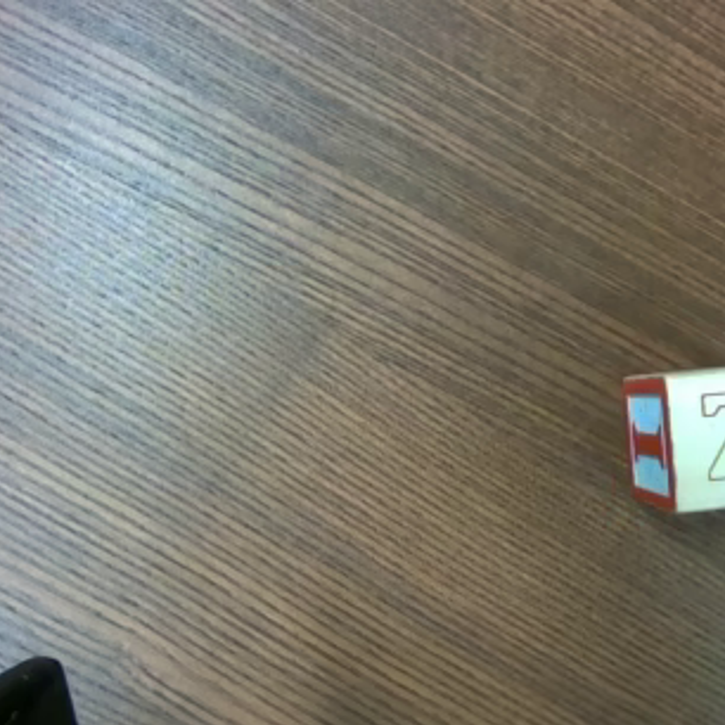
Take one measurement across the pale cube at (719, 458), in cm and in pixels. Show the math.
Actual size ≈ 2.9 cm
Endpoints: (712, 371), (723, 507)
Size in pixels = √((723 − 712)² + (507 − 371)²) = 136 px
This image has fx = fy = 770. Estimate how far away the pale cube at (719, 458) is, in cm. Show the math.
Depth = focal length × actual size ÷ size in pixels = 770 × 2.9 ÷ 136 = 16.4 cm
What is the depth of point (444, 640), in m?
0.191
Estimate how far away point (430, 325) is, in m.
0.188
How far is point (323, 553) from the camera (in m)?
0.187
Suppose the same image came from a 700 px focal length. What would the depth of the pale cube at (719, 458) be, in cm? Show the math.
Depth = focal length × actual size ÷ size in pixels = 700 × 2.9 ÷ 136 = 14.9 cm
